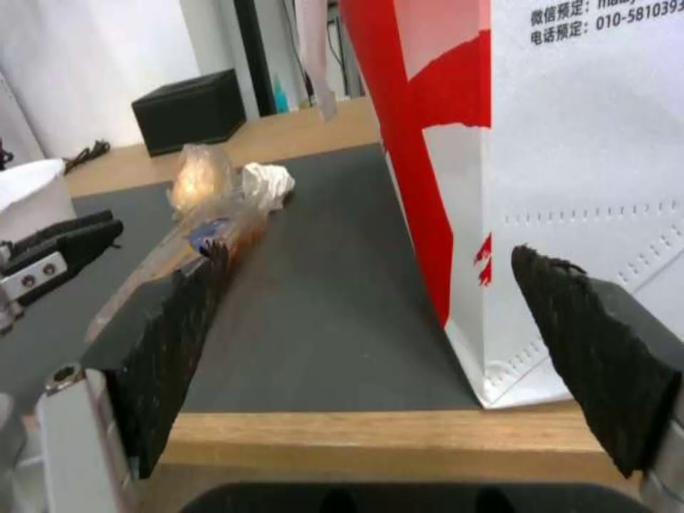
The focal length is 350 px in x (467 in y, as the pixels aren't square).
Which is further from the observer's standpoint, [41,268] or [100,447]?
[41,268]

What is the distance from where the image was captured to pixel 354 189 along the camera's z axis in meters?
0.465

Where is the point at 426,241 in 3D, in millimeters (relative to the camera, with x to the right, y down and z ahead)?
(56, -8, 233)

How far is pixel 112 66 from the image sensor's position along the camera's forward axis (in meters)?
0.857

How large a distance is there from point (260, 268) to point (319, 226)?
80 millimetres

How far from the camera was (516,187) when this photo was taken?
175 millimetres

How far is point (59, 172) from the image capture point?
0.446 m

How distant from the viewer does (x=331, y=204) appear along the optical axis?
44.7 centimetres

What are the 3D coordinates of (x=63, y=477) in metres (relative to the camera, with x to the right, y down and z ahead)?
(-0.046, 0.027, 0.057)

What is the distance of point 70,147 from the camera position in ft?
3.190

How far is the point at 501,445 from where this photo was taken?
0.204m

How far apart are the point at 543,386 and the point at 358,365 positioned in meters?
0.123

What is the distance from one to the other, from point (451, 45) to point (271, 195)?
322 millimetres

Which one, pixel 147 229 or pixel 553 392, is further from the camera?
pixel 147 229

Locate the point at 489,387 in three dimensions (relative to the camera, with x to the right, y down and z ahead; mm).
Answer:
(91, 61, 215)

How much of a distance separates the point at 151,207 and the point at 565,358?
614 mm

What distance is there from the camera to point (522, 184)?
0.571 feet

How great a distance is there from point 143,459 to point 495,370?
194mm

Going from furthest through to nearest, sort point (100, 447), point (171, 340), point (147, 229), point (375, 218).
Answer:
point (147, 229) → point (375, 218) → point (171, 340) → point (100, 447)

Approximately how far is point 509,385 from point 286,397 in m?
0.152

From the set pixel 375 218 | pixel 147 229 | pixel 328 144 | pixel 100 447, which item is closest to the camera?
pixel 100 447

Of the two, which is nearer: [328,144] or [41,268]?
[41,268]

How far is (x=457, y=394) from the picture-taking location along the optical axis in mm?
231
